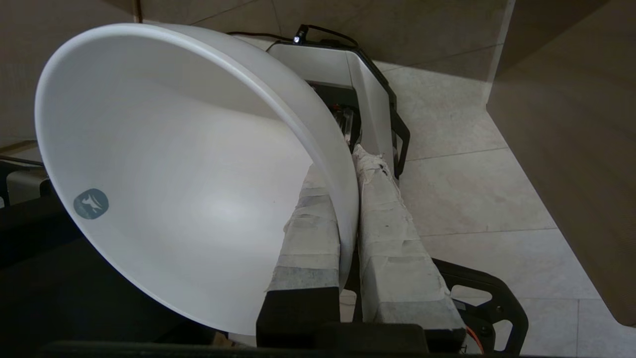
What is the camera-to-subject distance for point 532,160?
0.57m

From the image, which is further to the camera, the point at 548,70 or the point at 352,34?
the point at 352,34

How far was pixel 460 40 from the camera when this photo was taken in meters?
0.99

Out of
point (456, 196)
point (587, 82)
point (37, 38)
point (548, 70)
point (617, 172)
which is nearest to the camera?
point (617, 172)

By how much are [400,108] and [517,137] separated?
1.622 ft

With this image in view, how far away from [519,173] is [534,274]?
461mm

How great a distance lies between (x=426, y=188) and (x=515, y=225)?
35.5cm

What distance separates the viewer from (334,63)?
884mm

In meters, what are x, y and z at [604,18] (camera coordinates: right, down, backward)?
(0.380, -0.216, -0.426)

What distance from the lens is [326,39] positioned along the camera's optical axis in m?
1.06

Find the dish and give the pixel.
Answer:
(173, 164)

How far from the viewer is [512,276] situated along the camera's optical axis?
129.7 cm

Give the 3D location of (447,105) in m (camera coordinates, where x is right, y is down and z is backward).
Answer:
(0.432, -0.253, -1.078)

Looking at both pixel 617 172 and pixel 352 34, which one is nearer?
pixel 617 172

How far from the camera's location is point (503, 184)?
1143 mm

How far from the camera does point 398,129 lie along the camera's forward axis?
94.0 centimetres

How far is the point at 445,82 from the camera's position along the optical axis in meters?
1.05

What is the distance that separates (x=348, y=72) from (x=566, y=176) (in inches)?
23.28
